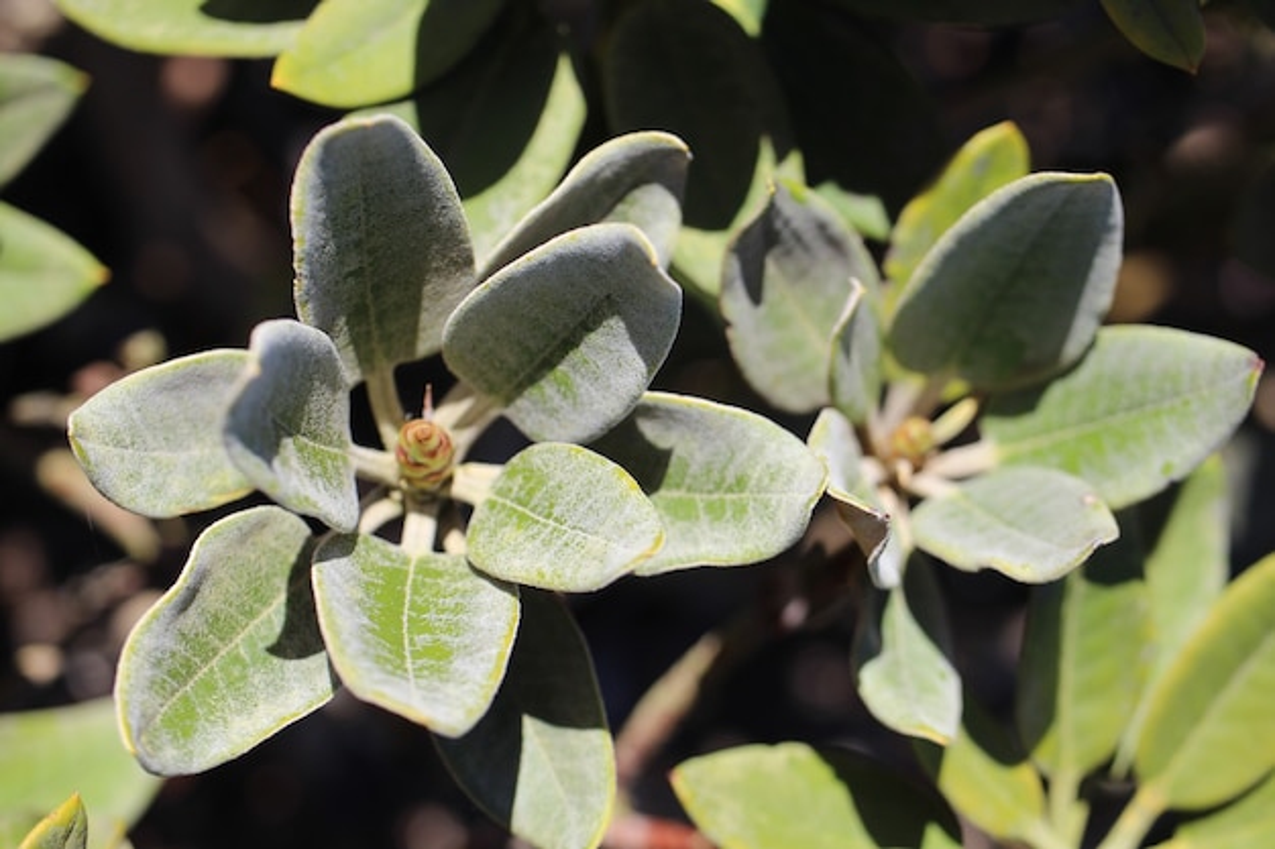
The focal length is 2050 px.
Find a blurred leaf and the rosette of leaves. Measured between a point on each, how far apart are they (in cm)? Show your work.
Blurred leaf: pixel (1184, 581), depth ~ 57.0 cm
Rosette of leaves: pixel (972, 387), depth ~ 53.5 cm
Gap in the image plane ~ 8.4 cm
Depth gap = 57.0 - 53.5 = 3.5 cm
Total distance = sqrt(gap in the image plane**2 + depth gap**2) = sqrt(8.4**2 + 3.5**2) = 9.1 cm
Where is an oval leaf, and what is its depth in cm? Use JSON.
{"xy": [1129, 412], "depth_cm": 51.2}
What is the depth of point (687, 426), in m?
0.46
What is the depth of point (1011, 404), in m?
0.53
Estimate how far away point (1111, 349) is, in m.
0.52
